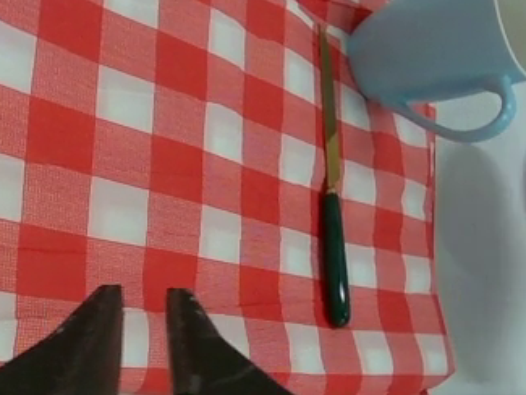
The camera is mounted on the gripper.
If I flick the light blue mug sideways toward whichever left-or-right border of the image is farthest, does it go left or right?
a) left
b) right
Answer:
a
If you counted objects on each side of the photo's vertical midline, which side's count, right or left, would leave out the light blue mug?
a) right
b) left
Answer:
b
